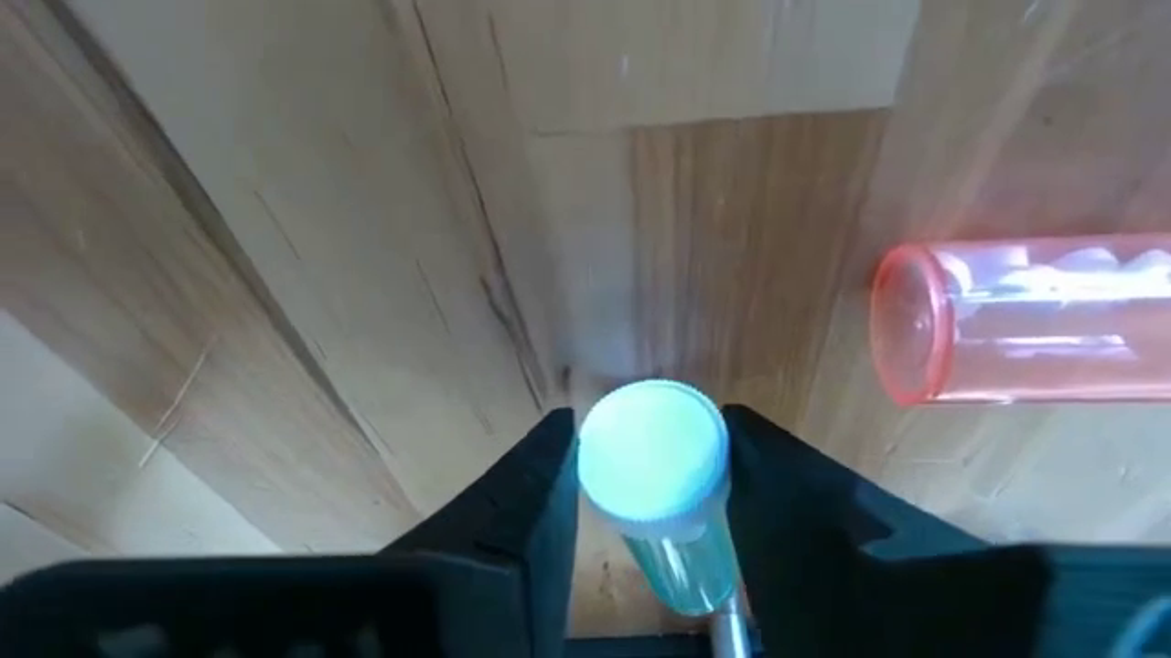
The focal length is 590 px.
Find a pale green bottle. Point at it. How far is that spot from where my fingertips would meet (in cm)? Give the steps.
Where the fingertips would meet: pixel (654, 429), depth: about 10.9 cm
Pale green bottle: pixel (654, 479), depth: about 9.3 cm
Forward = object depth - fingertip depth = 9.3 - 10.9 = -1.6 cm
Right of the fingertips: about -0.2 cm
Down from the fingertips: about 0.5 cm
Total distance = sqrt(forward^2 + right^2 + down^2) = sqrt((-1.6)^2 + (-0.2)^2 + 0.5^2) = 1.7 cm
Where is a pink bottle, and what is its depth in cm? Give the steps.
Pixel: (1025, 348)
Edges: (1019, 240), (1022, 401)
Size in pixels = sqrt((1022 - 1019)^2 + (401 - 240)^2) = 161 px
True size: about 2.3 cm
Distance = focal length * true size / size in pixels = 590 * 2.3 / 161 = 8.4 cm
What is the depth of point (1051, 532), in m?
0.178
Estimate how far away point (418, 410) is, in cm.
12.1
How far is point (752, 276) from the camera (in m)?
0.094
